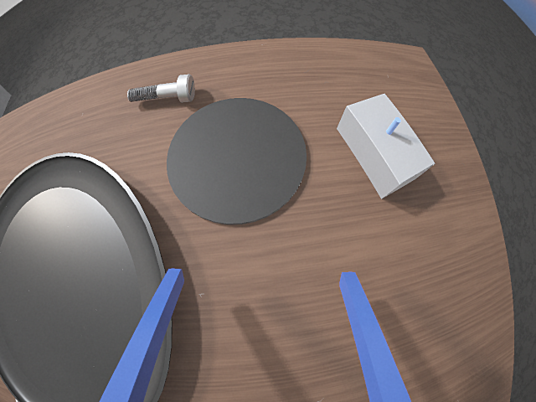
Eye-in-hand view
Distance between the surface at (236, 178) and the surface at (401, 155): 0.110 meters
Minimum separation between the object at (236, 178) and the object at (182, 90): 0.011 meters
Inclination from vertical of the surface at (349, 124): 0°
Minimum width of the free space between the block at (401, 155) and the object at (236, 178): 0.030 meters
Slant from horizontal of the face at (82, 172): 22°
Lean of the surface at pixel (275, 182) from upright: 90°
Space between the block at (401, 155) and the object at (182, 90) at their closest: 0.116 meters
